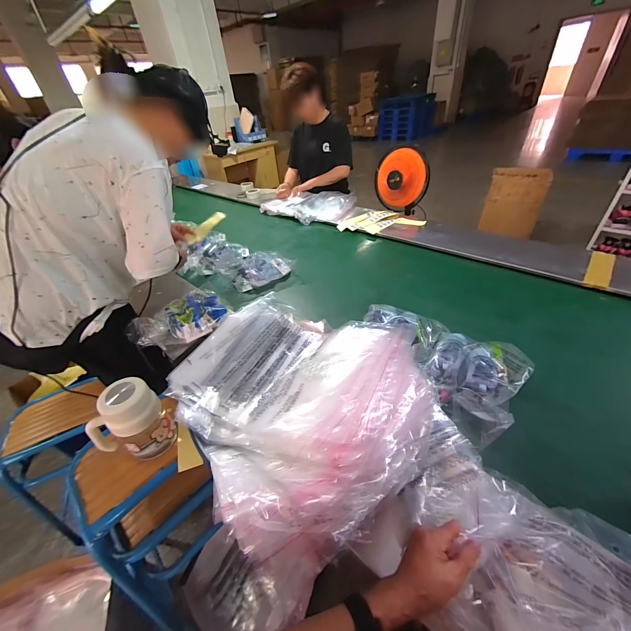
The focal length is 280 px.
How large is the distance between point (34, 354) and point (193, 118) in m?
0.721

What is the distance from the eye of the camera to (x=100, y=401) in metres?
0.529

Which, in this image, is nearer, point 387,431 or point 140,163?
point 387,431

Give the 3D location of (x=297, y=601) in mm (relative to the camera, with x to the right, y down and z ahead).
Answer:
(-51, 804, 806)

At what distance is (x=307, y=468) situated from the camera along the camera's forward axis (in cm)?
36.3

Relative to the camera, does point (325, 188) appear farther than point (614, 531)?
Yes

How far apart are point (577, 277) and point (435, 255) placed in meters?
0.433

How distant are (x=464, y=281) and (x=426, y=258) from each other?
16.5 centimetres

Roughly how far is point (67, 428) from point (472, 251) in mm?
1590

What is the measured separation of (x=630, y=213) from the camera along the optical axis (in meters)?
1.645

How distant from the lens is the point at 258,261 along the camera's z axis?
1.062m

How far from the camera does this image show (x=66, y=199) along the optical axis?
575mm

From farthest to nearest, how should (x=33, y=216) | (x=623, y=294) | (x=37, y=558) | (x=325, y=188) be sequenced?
1. (x=325, y=188)
2. (x=37, y=558)
3. (x=623, y=294)
4. (x=33, y=216)

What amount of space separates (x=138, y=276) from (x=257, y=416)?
17.71 inches

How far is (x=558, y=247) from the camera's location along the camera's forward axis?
1019 mm

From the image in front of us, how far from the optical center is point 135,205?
0.631 m

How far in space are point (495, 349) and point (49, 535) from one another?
1.566m

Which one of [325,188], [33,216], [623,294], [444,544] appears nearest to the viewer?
[444,544]

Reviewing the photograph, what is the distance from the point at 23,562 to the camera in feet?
3.212

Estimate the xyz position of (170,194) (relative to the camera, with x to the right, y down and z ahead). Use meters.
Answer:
(-0.357, -0.298, 0.680)

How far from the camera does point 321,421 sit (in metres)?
0.414

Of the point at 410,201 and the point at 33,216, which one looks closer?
the point at 33,216

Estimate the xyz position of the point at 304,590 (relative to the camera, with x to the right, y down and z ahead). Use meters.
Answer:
(-0.031, 0.782, 0.814)
